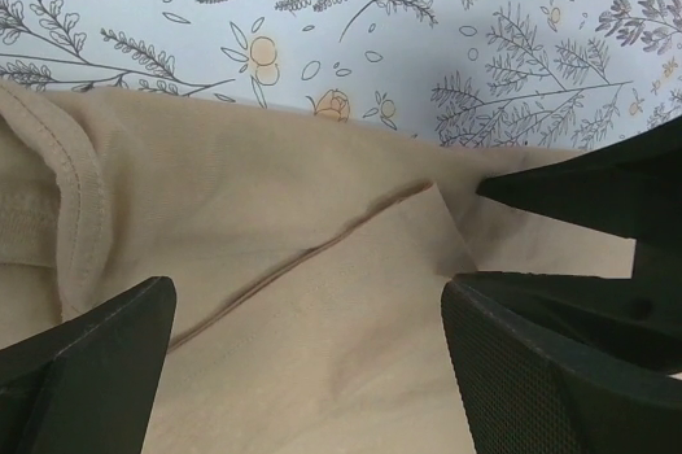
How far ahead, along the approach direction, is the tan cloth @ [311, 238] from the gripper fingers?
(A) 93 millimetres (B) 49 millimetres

(B) 49 millimetres

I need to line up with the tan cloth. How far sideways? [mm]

2 millimetres to the right.

